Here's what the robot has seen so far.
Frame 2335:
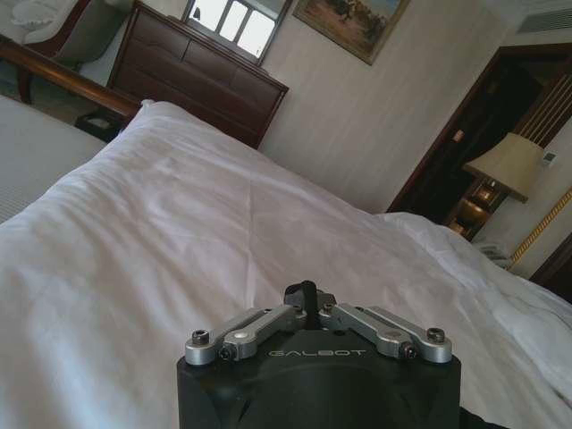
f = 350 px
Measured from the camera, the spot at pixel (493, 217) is 2.43 metres away.
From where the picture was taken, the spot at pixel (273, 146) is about 3.23 metres away.
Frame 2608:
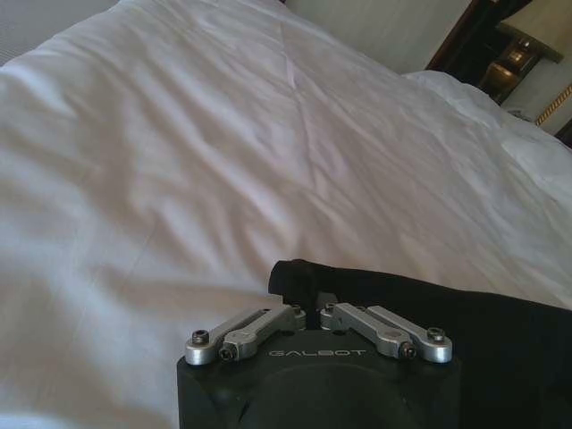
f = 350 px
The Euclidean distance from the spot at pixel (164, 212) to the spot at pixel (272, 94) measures 0.31 metres.
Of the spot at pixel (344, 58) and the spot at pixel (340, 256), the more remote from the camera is the spot at pixel (344, 58).
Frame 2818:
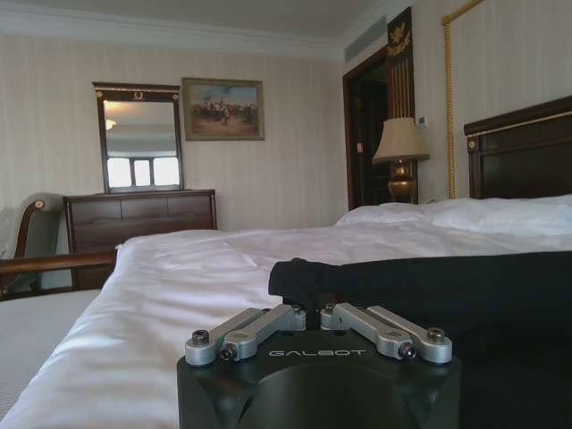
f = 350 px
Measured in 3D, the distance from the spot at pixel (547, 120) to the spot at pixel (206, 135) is 2.71 metres.
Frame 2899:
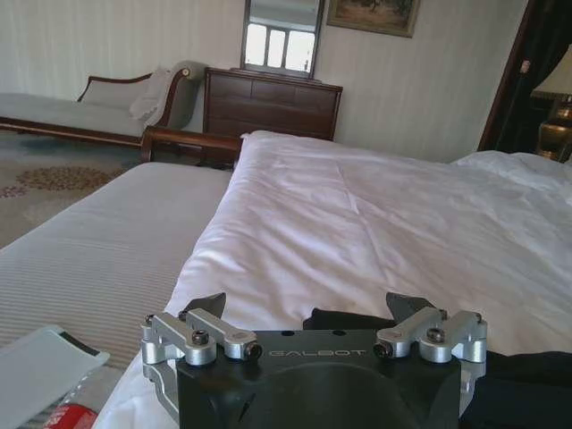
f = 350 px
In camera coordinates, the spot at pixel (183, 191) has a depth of 1.28 metres.
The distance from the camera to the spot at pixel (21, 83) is 3.34 metres.
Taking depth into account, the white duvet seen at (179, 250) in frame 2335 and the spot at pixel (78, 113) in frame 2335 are 2.54 metres apart.
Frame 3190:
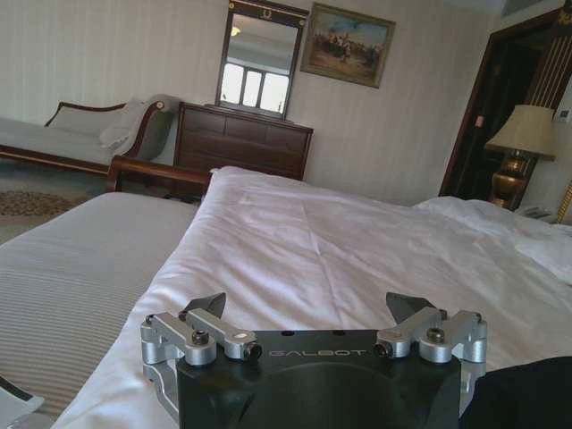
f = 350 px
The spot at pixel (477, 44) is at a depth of 3.41 metres.
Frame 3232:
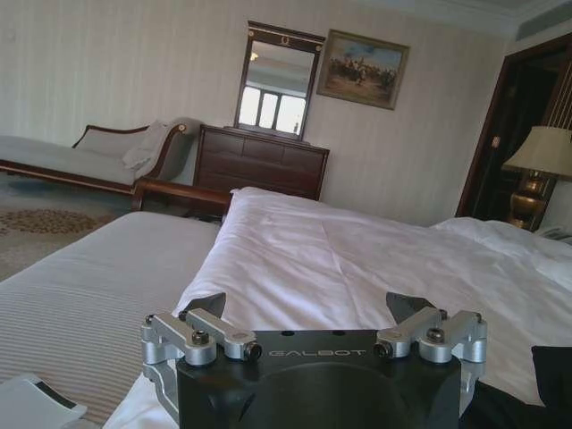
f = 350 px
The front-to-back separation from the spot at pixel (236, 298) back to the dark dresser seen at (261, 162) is 2.50 metres.
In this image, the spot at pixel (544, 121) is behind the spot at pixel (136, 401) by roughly 2.35 metres.
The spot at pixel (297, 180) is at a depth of 3.17 metres.
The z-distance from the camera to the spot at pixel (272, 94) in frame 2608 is 0.48 metres.
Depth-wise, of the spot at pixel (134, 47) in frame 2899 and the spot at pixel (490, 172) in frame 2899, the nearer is the spot at pixel (490, 172) in frame 2899.
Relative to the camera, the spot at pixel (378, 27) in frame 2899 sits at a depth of 3.18 metres.
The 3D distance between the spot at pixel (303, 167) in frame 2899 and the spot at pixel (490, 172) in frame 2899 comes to 0.95 metres.
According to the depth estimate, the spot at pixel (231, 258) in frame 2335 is 0.53 metres from the camera.
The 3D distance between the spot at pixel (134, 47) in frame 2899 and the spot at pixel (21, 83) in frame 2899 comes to 1.16 metres.
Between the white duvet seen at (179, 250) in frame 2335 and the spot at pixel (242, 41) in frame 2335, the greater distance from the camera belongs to the spot at pixel (242, 41) in frame 2335.
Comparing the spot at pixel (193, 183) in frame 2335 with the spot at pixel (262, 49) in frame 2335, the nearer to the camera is the spot at pixel (193, 183) in frame 2335.
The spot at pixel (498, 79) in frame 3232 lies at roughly 3.44 metres from the camera.
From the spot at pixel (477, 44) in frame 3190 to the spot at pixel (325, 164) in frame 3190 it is 1.87 metres.
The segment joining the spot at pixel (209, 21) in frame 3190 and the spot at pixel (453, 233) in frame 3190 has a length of 2.98 metres.
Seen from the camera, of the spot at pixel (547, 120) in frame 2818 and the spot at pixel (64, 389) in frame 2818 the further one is the spot at pixel (547, 120) in frame 2818.
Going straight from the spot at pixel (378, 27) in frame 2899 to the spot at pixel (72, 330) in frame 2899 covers 3.45 metres.
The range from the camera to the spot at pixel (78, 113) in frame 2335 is 2.50 metres.
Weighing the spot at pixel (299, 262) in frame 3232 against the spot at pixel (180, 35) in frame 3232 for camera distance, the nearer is the spot at pixel (299, 262) in frame 3232.
